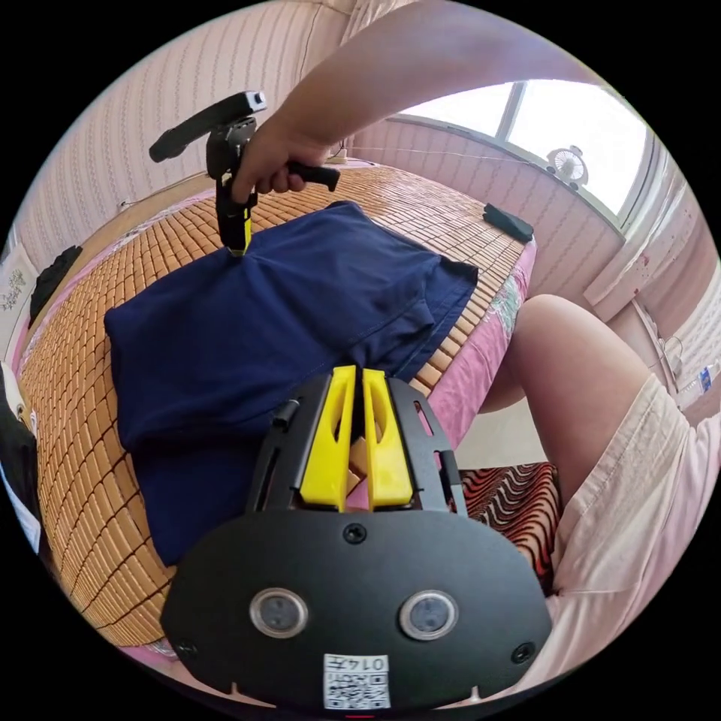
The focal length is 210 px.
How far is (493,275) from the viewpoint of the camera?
32.0 centimetres

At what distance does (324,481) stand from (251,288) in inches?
8.77

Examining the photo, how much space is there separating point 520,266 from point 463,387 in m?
0.410

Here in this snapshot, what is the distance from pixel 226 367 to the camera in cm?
16.2

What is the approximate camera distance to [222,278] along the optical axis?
21.3 centimetres

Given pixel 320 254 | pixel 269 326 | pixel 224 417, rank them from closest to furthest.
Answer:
pixel 224 417 < pixel 269 326 < pixel 320 254

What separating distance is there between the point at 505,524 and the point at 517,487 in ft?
0.171

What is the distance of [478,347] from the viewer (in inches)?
9.11

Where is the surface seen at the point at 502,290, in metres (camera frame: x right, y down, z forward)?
(0.239, -0.134, 0.305)

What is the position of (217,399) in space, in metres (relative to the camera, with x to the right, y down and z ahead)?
(-0.116, 0.026, 0.144)

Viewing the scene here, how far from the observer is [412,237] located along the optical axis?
1.107 feet

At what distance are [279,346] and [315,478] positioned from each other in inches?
5.62

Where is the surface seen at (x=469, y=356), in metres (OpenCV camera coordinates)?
(0.119, -0.013, 0.220)

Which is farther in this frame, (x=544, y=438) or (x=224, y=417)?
(x=544, y=438)

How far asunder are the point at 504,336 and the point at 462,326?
0.100 metres

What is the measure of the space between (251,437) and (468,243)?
49.9 centimetres

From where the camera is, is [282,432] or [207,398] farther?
[207,398]

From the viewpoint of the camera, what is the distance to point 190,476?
114 millimetres

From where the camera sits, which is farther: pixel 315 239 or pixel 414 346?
pixel 315 239

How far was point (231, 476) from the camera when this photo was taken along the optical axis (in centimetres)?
12.3

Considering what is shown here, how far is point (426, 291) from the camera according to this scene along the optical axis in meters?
0.246

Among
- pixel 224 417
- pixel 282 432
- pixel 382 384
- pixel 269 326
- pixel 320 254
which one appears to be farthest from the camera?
pixel 320 254

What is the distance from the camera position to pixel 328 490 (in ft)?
0.200
